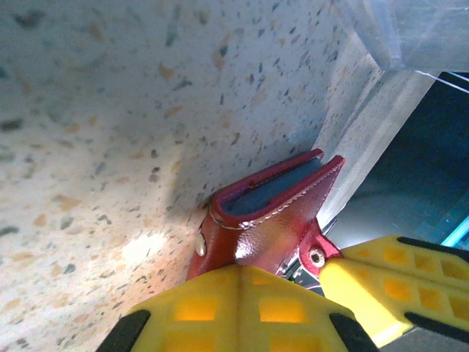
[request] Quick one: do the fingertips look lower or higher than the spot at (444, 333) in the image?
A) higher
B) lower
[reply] A
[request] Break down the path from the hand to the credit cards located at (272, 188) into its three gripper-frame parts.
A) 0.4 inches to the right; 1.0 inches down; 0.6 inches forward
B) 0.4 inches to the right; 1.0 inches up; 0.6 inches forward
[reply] B
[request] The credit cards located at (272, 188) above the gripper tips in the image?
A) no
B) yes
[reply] B
